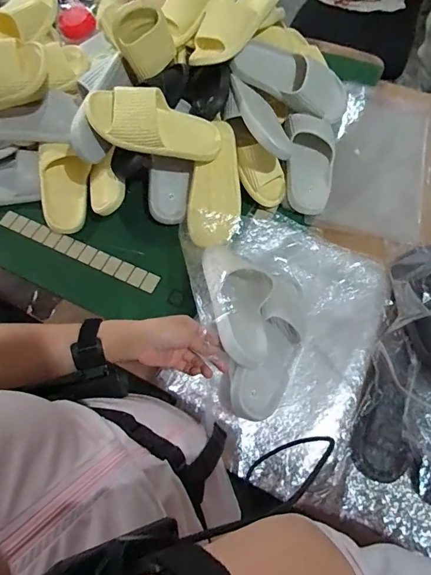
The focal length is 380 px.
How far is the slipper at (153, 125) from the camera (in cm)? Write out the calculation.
Opposite edges: (85, 110), (219, 132)
Physical size across the line of sight ≈ 25.2 cm
Size in the image = √((219 - 85)² + (132 - 110)²) = 136 px
Depth = focal length · physical size / size in the image = 380 · 25.2 / 136 = 70.4 cm
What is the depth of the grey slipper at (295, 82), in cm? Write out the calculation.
Opposite edges: (241, 50), (346, 109)
Physical size across the line of sight ≈ 25.9 cm
Size in the image = √((346 - 241)² + (109 - 50)²) = 120 px
Depth = focal length · physical size / size in the image = 380 · 25.9 / 120 = 82.0 cm
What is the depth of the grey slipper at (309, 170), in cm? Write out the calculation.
Opposite edges: (307, 114), (311, 215)
Physical size across the line of sight ≈ 21.8 cm
Size in the image = √((311 - 307)² + (215 - 114)²) = 101 px
Depth = focal length · physical size / size in the image = 380 · 21.8 / 101 = 82.0 cm
